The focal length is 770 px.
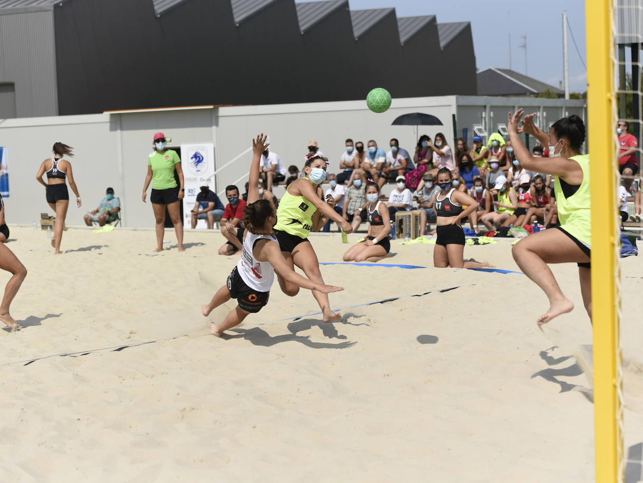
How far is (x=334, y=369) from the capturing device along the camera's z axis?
521 centimetres

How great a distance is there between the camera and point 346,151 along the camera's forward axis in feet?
52.8

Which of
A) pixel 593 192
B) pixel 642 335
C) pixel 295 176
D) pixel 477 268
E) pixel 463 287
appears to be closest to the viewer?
pixel 593 192

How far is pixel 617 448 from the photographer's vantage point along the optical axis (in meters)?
2.96

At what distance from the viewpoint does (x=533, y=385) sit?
15.5 ft

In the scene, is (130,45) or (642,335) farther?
(130,45)

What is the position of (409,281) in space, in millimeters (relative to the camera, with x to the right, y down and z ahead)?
(971, 436, 8502)

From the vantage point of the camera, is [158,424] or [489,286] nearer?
[158,424]

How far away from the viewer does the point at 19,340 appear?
251 inches

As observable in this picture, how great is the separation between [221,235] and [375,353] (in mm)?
8610

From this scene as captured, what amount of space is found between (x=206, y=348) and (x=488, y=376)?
212 cm

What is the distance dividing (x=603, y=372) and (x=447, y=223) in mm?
6311

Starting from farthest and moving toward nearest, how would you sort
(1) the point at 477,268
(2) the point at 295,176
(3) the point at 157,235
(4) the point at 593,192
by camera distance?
(2) the point at 295,176 > (3) the point at 157,235 > (1) the point at 477,268 > (4) the point at 593,192

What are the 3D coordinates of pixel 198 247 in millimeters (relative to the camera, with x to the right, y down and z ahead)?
(-1940, 95, 12192)

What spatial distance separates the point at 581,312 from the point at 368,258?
4293 mm

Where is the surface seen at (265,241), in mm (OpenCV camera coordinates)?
(-401, 2, 5511)

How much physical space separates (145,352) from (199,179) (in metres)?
12.4

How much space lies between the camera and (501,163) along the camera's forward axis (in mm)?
14709

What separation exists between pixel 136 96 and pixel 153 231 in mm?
11007

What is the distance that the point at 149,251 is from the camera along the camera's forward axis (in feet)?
38.6

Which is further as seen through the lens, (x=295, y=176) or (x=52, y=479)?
(x=295, y=176)

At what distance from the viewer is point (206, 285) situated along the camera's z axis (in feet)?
28.1

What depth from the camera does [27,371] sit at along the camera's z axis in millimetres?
5239
